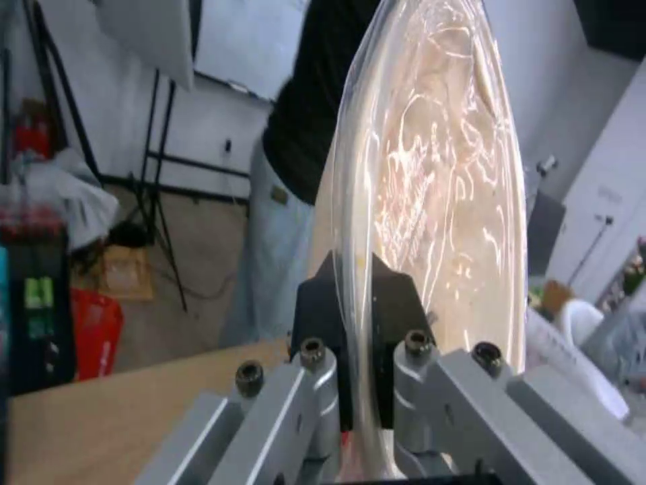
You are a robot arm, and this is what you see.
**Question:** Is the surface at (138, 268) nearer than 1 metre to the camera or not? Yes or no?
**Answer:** No

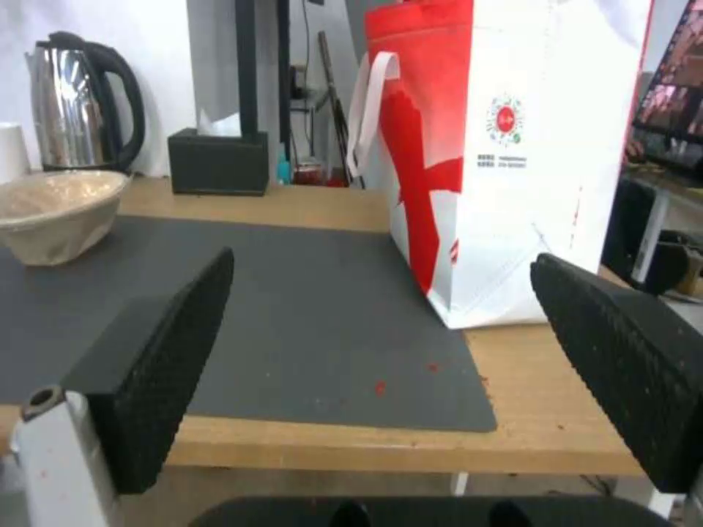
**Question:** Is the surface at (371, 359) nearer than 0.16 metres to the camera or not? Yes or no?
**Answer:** No

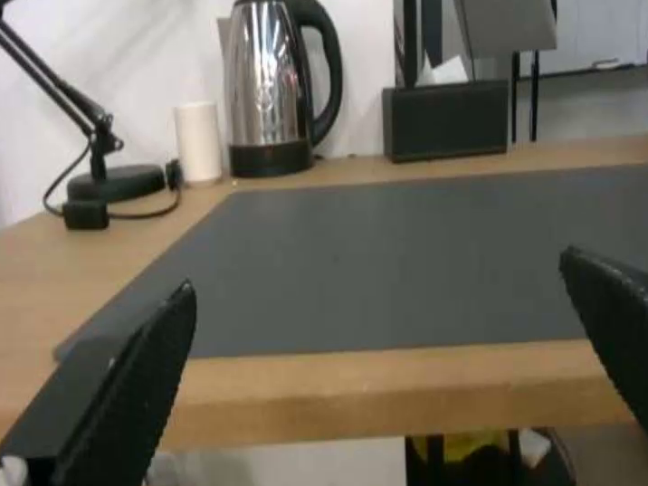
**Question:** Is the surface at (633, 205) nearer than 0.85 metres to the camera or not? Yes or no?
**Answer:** Yes

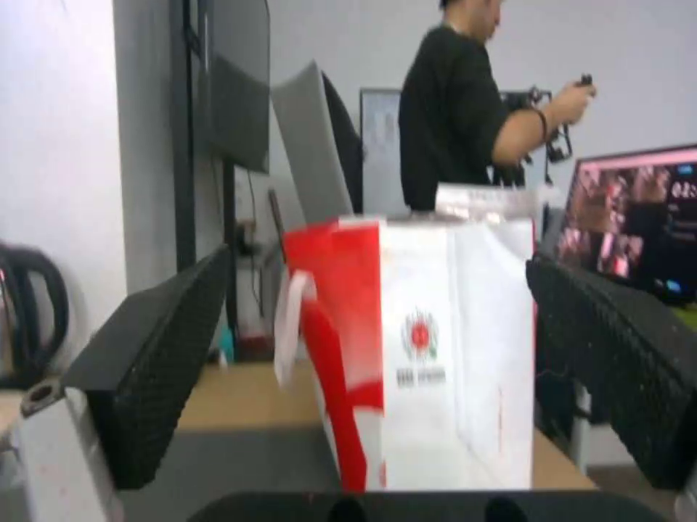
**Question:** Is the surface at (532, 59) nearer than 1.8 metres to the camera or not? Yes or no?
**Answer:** No

